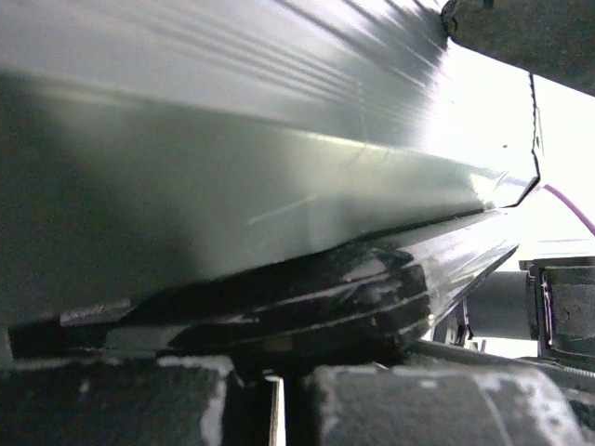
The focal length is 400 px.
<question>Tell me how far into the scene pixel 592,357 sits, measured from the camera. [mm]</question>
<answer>That's 298mm.</answer>
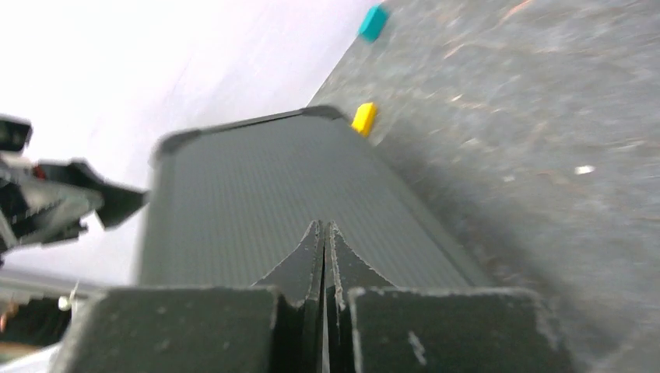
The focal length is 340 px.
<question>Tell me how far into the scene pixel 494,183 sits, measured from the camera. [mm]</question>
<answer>That's 303mm.</answer>
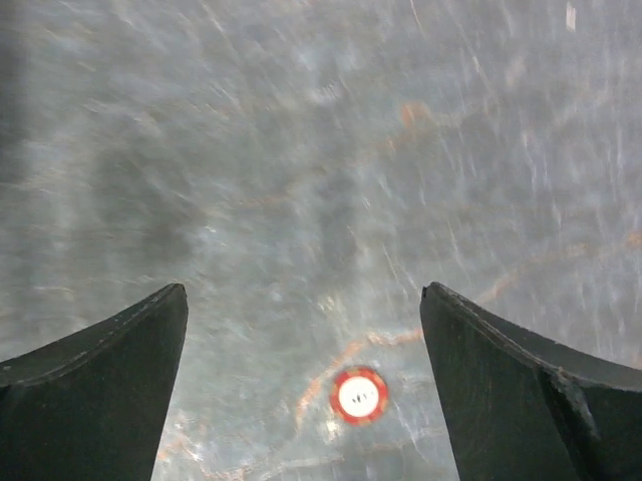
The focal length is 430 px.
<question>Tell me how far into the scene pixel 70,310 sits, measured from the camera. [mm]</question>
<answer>That's 279mm.</answer>
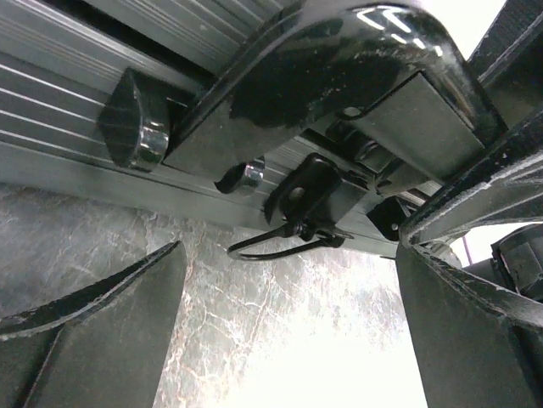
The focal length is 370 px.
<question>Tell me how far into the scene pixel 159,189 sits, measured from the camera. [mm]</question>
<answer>That's 112mm.</answer>
